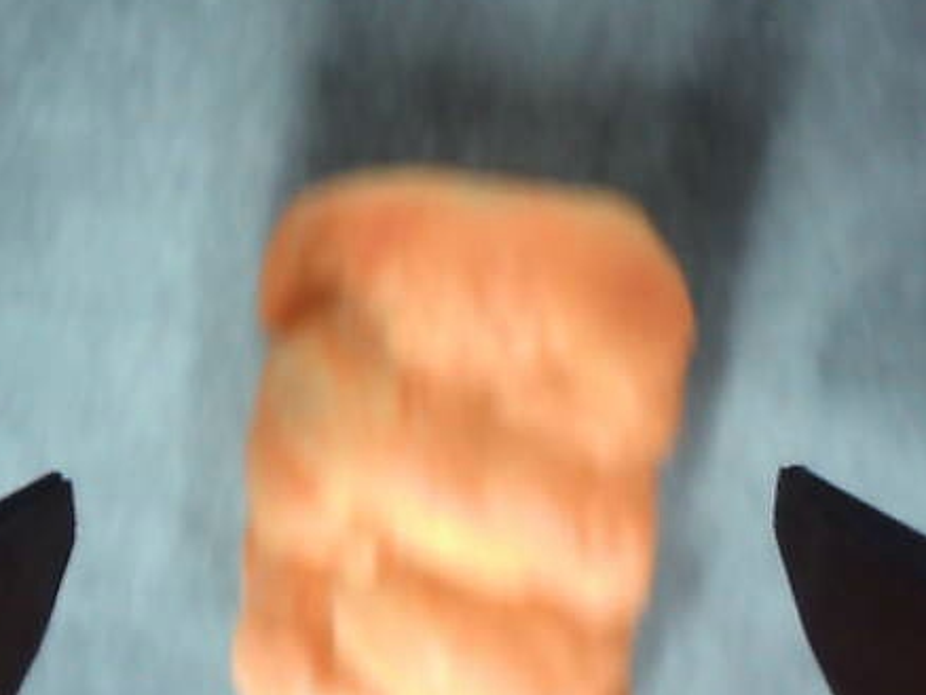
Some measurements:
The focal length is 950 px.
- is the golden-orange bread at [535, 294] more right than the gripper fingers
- Yes
